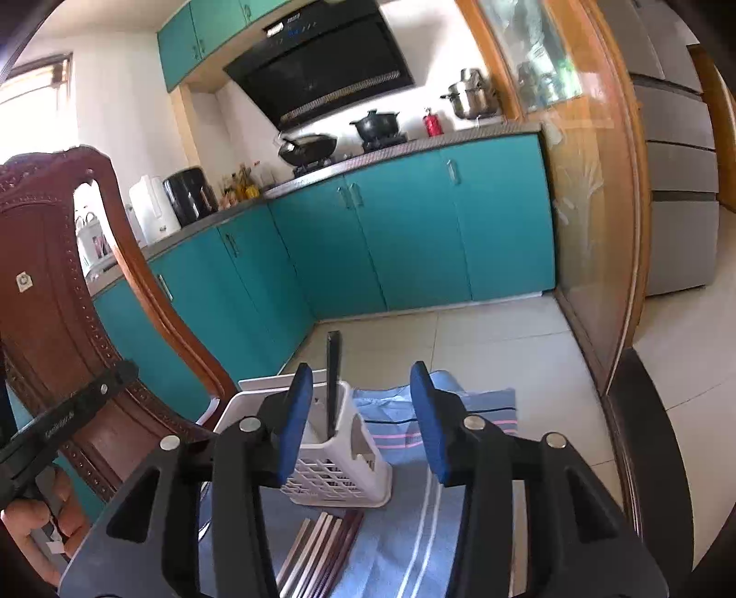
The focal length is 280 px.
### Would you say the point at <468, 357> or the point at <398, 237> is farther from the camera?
point at <398, 237>

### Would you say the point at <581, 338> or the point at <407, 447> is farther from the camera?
point at <581, 338>

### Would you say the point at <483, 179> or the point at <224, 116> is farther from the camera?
point at <224, 116>

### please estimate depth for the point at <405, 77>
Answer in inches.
46.2

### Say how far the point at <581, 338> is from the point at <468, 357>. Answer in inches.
18.3

